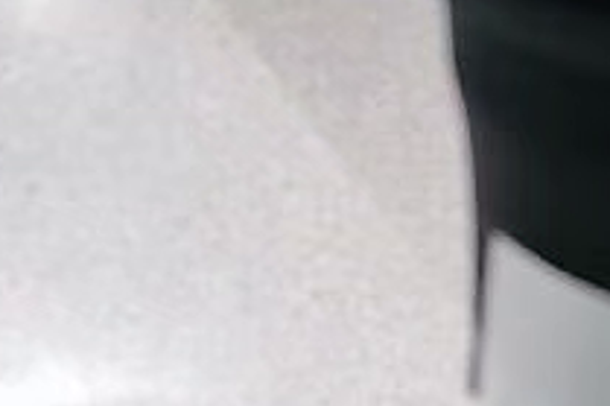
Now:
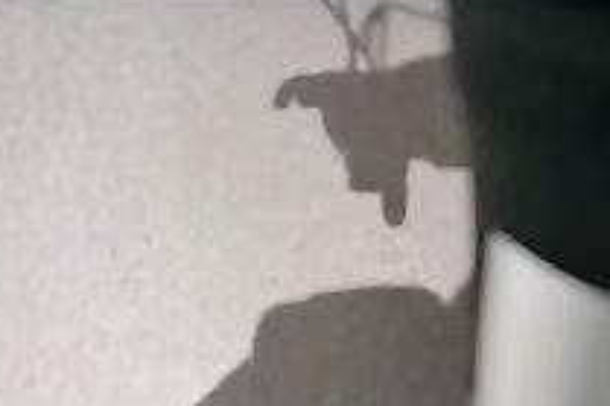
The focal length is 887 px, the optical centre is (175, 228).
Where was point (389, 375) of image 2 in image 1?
out of view
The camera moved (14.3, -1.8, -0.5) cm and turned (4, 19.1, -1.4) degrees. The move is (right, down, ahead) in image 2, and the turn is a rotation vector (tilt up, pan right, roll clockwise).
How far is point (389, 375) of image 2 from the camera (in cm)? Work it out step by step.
In image 1: out of view, so can't triangulate
Estimated depth ≈ 61.1 cm
